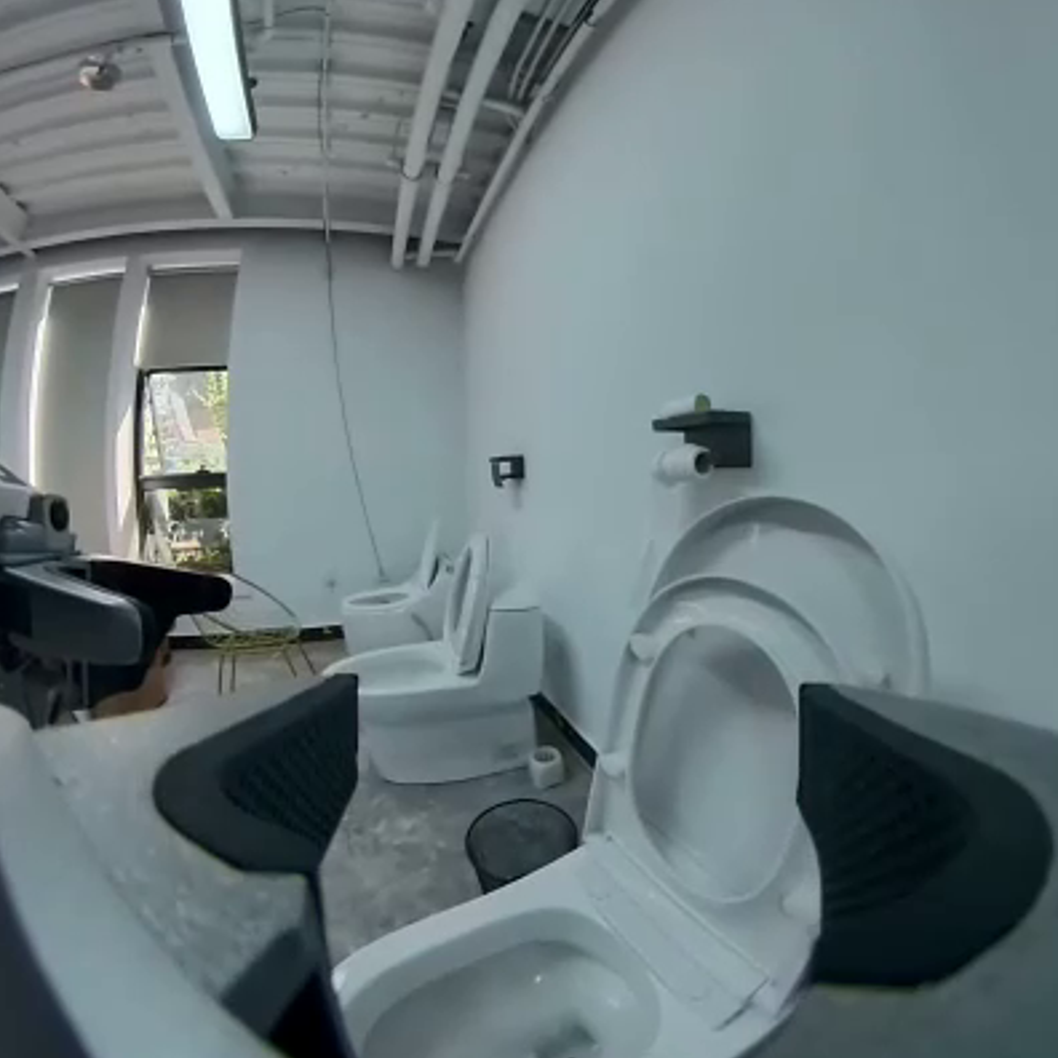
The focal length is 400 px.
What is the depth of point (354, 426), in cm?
237.8
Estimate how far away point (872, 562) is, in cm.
32.9
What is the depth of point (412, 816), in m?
0.985
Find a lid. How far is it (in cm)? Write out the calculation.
Pixel: (466, 605)
Edge pixels: (458, 672), (475, 536)
Span in pixels = √((475 − 458)² + (672 − 536)²) = 137 px
Physical span ≈ 43.4 cm
Distance from the camera = focal length × physical span ÷ span in pixels = 400 × 43.4 ÷ 137 = 126.7 cm
